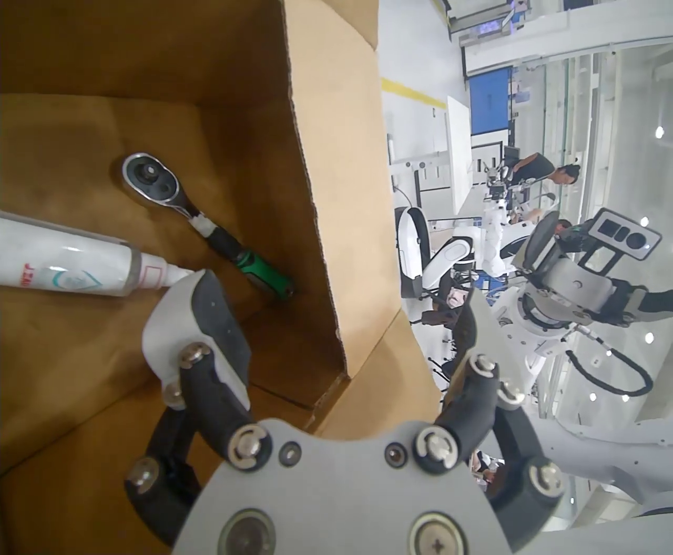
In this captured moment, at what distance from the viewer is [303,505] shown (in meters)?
0.048

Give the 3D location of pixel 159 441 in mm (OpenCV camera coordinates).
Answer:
(-56, 50, 73)

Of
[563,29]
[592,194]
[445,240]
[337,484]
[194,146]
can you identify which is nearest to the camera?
[337,484]

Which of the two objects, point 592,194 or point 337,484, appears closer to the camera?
point 337,484

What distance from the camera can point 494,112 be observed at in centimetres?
503.5

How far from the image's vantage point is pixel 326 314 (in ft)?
0.843

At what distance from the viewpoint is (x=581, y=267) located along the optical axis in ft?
0.776

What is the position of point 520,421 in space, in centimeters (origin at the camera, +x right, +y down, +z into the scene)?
(5.3, 4.4, 7.3)

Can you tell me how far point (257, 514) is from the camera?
0.048 metres

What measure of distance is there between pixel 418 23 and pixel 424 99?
887mm

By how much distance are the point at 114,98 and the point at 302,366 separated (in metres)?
0.243

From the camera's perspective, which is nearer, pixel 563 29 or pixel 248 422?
pixel 248 422

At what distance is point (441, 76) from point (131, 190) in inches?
194.28

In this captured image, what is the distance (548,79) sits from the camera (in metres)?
4.527

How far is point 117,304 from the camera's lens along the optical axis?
0.180m

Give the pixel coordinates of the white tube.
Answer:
[63, 261]

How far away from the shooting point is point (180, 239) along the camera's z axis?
216 millimetres

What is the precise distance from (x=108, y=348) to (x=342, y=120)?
9.04 inches
